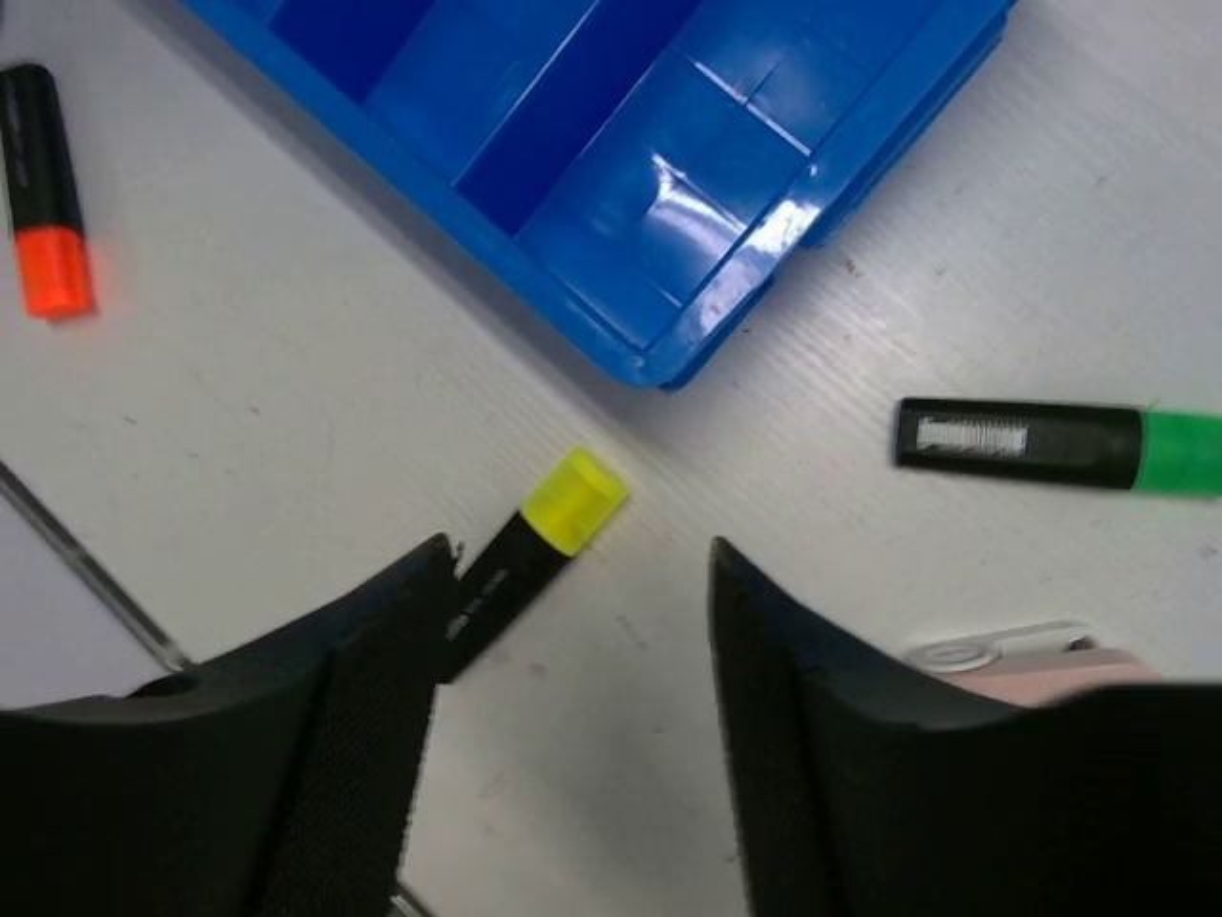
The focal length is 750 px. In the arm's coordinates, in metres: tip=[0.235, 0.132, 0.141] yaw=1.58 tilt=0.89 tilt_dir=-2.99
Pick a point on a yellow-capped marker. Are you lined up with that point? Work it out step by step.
Yellow-capped marker: pixel (562, 516)
Going straight down, the gripper lands at: (657, 513)
Error right in the picture ≈ -0.032 m
Error up in the picture ≈ -0.001 m
Picture right, in the arm's axes = (cos(yaw), sin(yaw)) = (cos(1.58), sin(1.58)) = (-0.009, 1.000)
Picture up, in the arm's axes = (-sin(yaw), cos(yaw)) = (-1.000, -0.009)
Move = error right × picture right + error up × picture up = -0.032 × (-0.009, 1.000) + (-0.001) × (-1.000, -0.009) = (0.001, -0.032) m
New position = tip + move = (0.235, 0.132) + (0.001, -0.032) = (0.236, 0.100) m
Length of the move = √(0.001² + (-0.032)²) = 0.032 m
Lined up (within 0.02 m)? 0.032 ≥ 0.02, so no
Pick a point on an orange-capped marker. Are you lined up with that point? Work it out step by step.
Orange-capped marker: pixel (44, 209)
Going straight down, the gripper lands at: (657, 513)
Error right in the picture ≈ -0.252 m
Error up in the picture ≈ 0.122 m
Picture right, in the arm's axes = (cos(yaw), sin(yaw)) = (cos(1.58), sin(1.58)) = (-0.009, 1.000)
Picture up, in the arm's axes = (-sin(yaw), cos(yaw)) = (-1.000, -0.009)
Move = error right × picture right + error up × picture up = -0.252 × (-0.009, 1.000) + 0.122 × (-1.000, -0.009) = (-0.120, -0.253) m
New position = tip + move = (0.235, 0.132) + (-0.120, -0.253) = (0.115, -0.121) m
Length of the move = √((-0.120)² + (-0.253)²) = 0.280 m
Lined up (within 0.02 m)? 0.280 ≥ 0.02, so no
